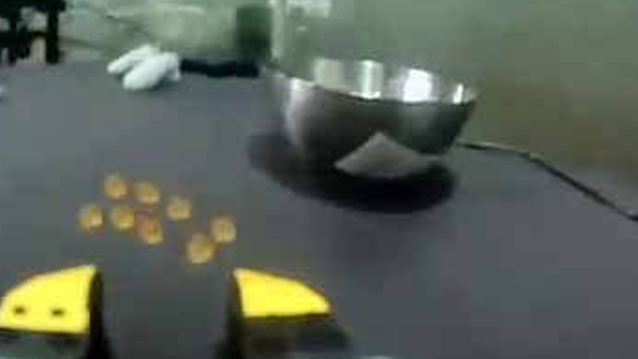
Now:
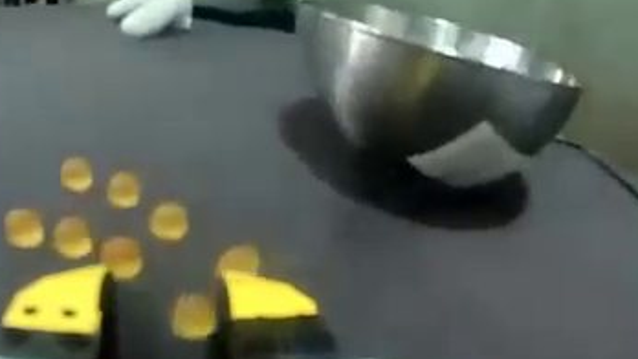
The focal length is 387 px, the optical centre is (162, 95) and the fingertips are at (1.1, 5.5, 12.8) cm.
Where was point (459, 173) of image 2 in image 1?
[374, 169]
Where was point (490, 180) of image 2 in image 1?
[409, 173]
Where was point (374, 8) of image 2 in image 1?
[318, 59]
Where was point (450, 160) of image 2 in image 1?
[362, 161]
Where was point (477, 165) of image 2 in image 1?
[387, 163]
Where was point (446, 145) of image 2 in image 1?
[355, 152]
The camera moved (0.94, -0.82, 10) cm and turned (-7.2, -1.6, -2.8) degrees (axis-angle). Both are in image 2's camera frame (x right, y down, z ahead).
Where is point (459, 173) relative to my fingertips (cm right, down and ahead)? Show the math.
Match in image 1: (374, 169)
Lens distortion: too large to triangulate
Estimated depth ≈ 14.9 cm
Right of the camera ≈ 14.8 cm
Down from the camera ≈ 3.9 cm
From the fingertips = (right, down, depth) − fingertips = (14.8, 3.9, 14.9) − (1.1, 5.5, 12.8) = (13.7, -1.6, 2.1) cm
Would closing now pinch that exact spot? no
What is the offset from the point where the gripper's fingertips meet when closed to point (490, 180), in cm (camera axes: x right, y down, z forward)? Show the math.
Match in image 1: (409, 173)
Lens distortion: too large to triangulate
Estimated depth ≈ 14.6 cm
Right of the camera ≈ 17.3 cm
Down from the camera ≈ 4.5 cm
From the fingertips = (right, down, depth) − fingertips = (17.3, 4.5, 14.6) − (1.1, 5.5, 12.8) = (16.2, -1.0, 1.8) cm
Would closing now pinch that exact spot? no
